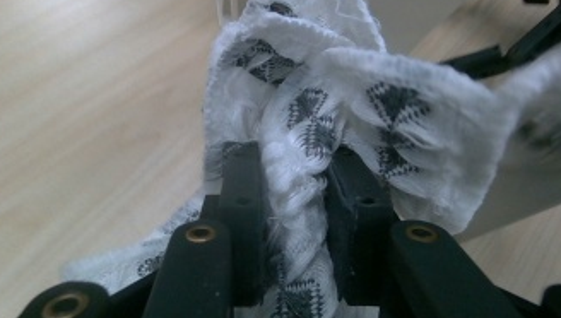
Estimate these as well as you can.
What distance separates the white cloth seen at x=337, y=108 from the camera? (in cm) I'd say 10.0 centimetres.
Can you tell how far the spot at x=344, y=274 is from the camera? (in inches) I'd estimate 3.2 inches.
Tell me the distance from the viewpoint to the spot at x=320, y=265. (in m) 0.088 metres or so.
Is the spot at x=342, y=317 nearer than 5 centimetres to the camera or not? no
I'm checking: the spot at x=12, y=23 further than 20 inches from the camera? no
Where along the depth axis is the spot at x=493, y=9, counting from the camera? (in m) Around 0.333 metres.
